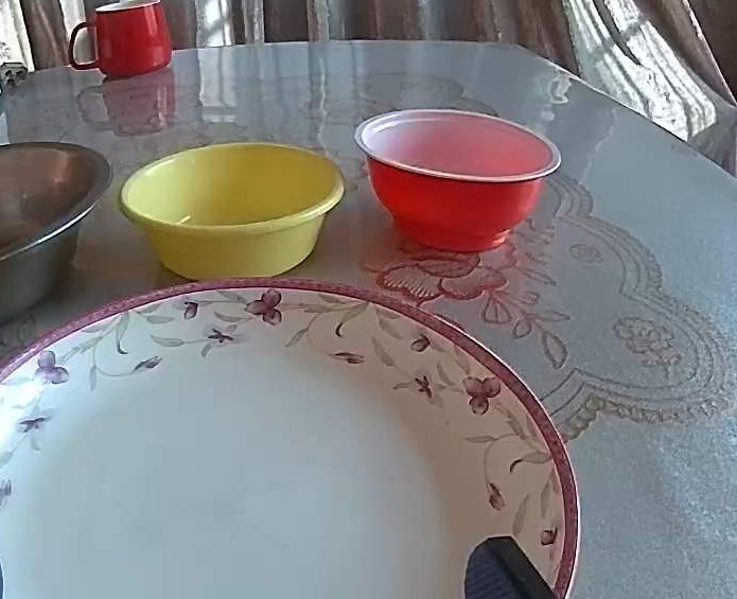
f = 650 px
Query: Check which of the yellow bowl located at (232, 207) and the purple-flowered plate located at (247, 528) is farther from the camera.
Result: the yellow bowl
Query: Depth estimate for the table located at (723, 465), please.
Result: 23.7 cm
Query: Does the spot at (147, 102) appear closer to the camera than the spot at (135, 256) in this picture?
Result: nope
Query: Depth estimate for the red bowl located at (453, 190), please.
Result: 32.8 cm
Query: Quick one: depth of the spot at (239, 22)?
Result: 175.9 cm
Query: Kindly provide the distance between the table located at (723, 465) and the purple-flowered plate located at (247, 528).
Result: 19.3 cm
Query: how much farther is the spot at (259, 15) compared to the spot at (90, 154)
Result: 141.5 cm
